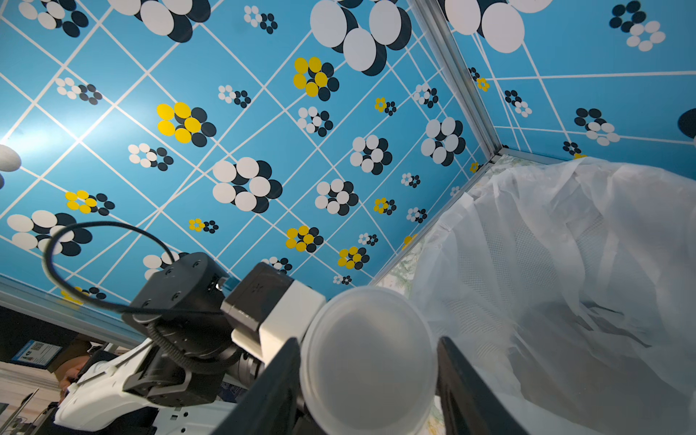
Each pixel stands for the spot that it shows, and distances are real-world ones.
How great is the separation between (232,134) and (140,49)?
0.185m

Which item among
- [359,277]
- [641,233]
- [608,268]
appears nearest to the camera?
[641,233]

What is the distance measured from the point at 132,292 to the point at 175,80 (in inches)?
18.09

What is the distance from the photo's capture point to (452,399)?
7.7 centimetres

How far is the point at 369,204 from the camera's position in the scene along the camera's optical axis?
68.4cm

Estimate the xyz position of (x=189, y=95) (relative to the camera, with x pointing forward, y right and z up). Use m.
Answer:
(0.473, -0.338, 0.215)

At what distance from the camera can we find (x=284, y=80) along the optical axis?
0.514 m

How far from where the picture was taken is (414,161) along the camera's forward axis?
2.224 feet

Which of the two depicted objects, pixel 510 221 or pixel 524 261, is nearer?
pixel 510 221

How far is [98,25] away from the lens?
0.405 metres

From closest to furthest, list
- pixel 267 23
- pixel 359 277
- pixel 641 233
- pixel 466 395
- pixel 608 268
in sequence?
pixel 466 395 < pixel 641 233 < pixel 608 268 < pixel 267 23 < pixel 359 277

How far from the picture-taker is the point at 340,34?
51.7cm

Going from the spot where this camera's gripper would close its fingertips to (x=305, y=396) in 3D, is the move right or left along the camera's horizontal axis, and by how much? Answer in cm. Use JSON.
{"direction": "left", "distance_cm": 2.1}

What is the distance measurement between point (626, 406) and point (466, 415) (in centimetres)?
40.4

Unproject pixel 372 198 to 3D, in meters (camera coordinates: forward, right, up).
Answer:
(0.679, 0.030, 0.038)

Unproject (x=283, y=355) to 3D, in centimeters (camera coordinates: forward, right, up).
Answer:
(8.0, -2.6, -4.4)

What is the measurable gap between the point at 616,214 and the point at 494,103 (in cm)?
46.8

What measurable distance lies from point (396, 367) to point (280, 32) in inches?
22.84

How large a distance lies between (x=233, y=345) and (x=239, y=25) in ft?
1.713

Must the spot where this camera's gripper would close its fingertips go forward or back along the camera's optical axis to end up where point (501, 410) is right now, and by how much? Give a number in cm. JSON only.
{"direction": "back", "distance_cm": 3.3}

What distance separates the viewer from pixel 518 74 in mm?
494

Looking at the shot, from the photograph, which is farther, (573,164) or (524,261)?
(524,261)

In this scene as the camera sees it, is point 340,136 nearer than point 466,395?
No

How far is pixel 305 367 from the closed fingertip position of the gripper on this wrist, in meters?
0.022

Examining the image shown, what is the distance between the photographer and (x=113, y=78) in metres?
0.432

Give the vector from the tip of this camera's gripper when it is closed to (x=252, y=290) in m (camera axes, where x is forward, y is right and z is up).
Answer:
(0.033, -0.058, 0.013)

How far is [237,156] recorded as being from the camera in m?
0.538
